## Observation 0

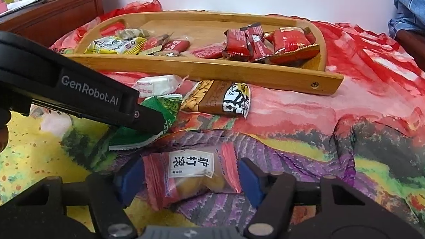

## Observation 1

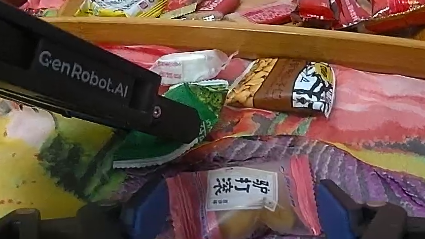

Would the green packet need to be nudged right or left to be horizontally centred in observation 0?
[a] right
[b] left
[a] right
